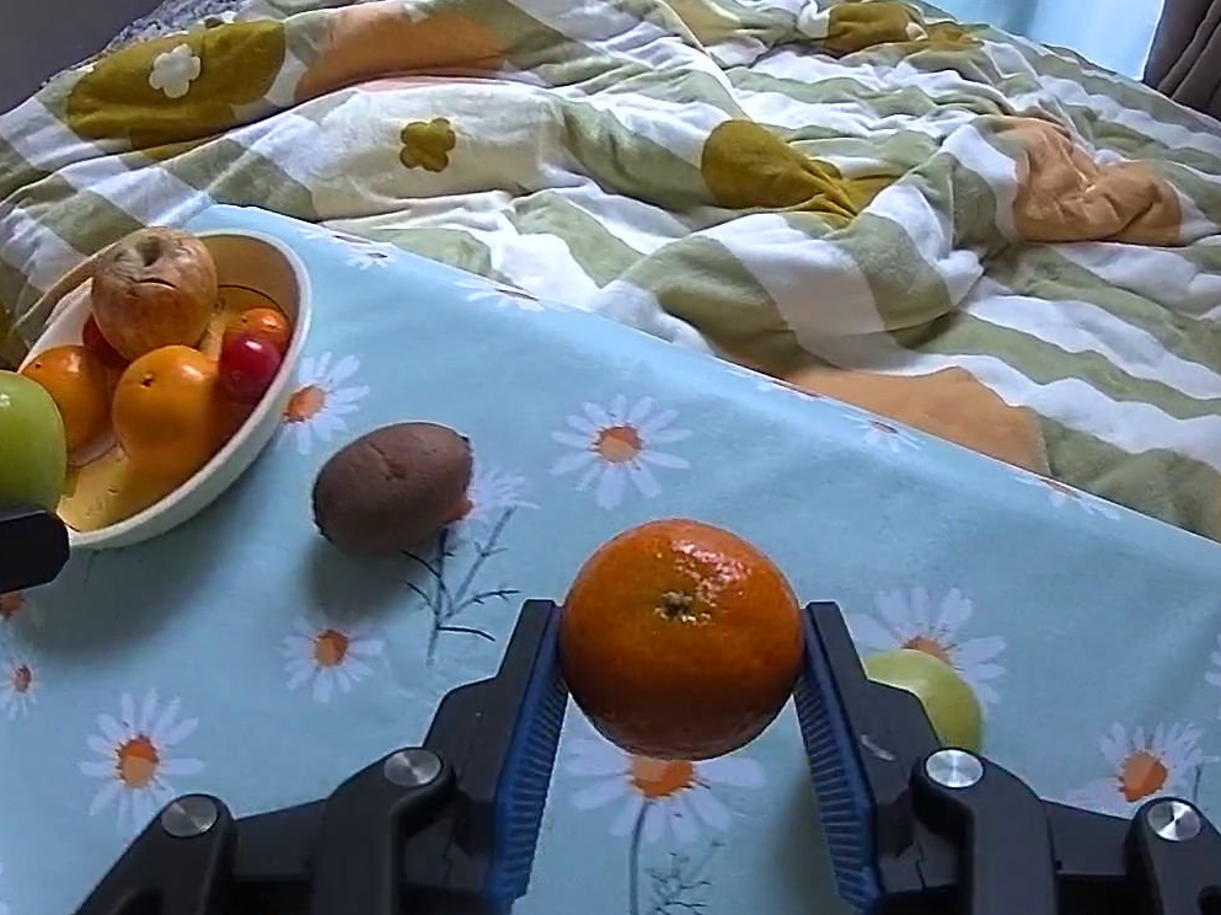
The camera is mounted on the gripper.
Q1. Splitting the picture with one vertical line so the green apple @ <963, 724> and the kiwi @ <389, 491> land on different sides, which side gets the green apple @ <963, 724>: left or right?
(A) left
(B) right
A1. B

Q2. Suppose a pointer is wrongly resting on the green apple @ <963, 724> instead of the small orange @ <683, 625>. To fix it, should it slide right or left in the picture?
(A) right
(B) left
A2. B

Q3. Scanning the image like a line of English text, which would you come to first, the small orange @ <683, 625> or the kiwi @ <389, 491>?
(A) the kiwi
(B) the small orange
A3. A

Q4. If the robot collected items in top-down order as shown in the photo, which of the kiwi @ <389, 491> or the green apple @ <963, 724> would be collected earlier?
(A) the green apple
(B) the kiwi
A4. B

